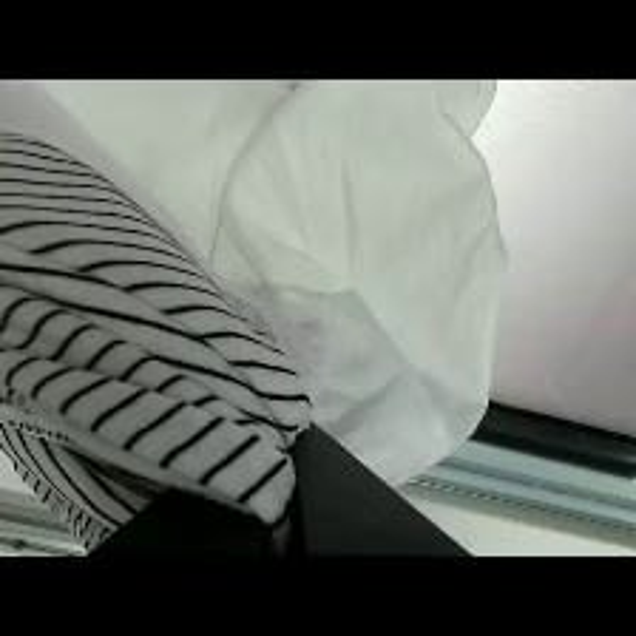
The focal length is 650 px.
**Of the two, the spot at (614,415) and the spot at (614,197), which is closest to the camera?**
The spot at (614,197)

**How much is the distance from the spot at (614,197) to the spot at (614,415)? Report lengths in centimetres.**
12.9 centimeters

**From this vantage point, how far off is the spot at (515,472)? Report lengths in centimetres.**
39.1 centimeters

**how far is the spot at (563,492) from the spot at (600,211) in real life
Report lengths in centimetres.**
17.7 centimeters

**Is the spot at (600,211) farther from the camera than the spot at (563,492), or is it the other way around?**
The spot at (563,492)

